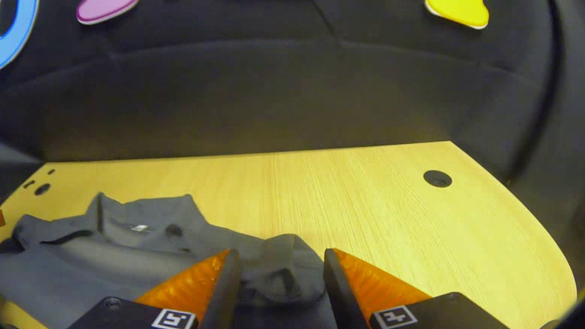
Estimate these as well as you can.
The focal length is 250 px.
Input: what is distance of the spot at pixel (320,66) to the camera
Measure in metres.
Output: 0.323 metres
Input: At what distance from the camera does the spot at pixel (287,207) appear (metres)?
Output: 0.333 metres
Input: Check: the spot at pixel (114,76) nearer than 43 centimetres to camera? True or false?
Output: true
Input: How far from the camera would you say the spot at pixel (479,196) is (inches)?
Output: 12.4 inches
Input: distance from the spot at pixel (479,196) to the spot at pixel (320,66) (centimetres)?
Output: 35.5 centimetres
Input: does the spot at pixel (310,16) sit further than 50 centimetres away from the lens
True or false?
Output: false
